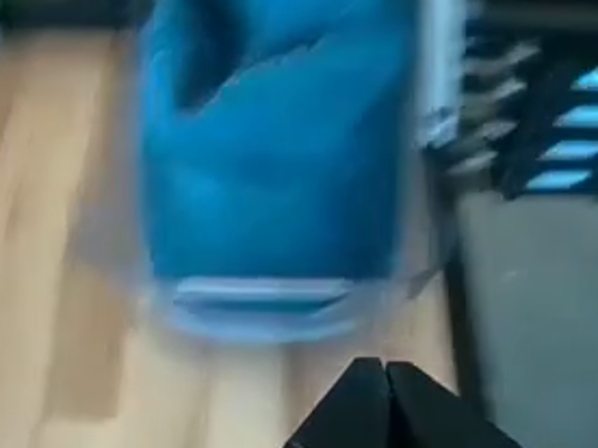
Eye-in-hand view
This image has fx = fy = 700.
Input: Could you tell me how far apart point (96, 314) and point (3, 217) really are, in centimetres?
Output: Straight line: 9.5 centimetres.
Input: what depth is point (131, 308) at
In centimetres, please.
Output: Estimated at 40.9 centimetres.
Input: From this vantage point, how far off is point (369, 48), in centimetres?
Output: Estimated at 32.7 centimetres.
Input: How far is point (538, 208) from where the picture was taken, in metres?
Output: Depth: 1.591 metres.
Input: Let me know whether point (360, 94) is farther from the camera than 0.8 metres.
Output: no
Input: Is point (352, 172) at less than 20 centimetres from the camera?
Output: no
